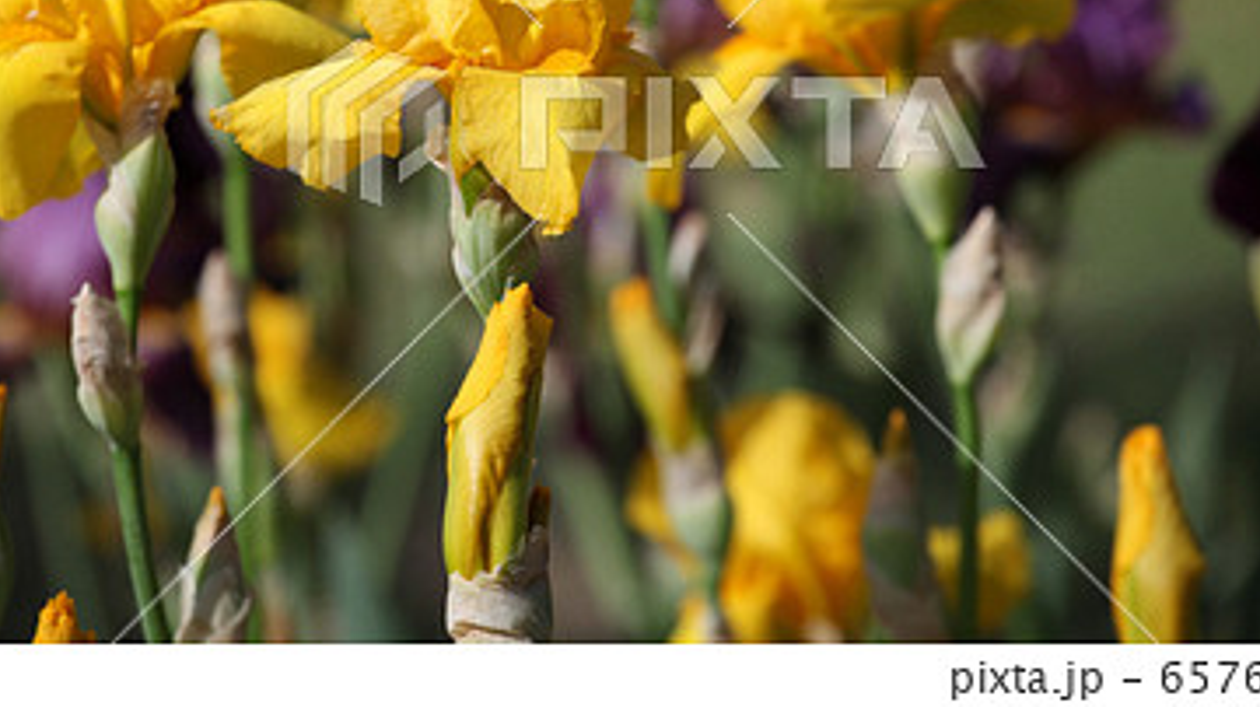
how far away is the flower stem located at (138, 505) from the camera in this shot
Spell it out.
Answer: Twenty-two inches.
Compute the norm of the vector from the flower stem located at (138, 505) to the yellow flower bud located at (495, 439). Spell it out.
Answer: Four inches.
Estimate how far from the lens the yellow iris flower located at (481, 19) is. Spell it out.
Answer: Twenty-one inches.
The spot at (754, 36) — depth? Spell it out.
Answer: Twenty-five inches.
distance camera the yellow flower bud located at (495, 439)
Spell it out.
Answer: Twenty inches.
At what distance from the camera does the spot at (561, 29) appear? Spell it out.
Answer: Twenty-one inches.
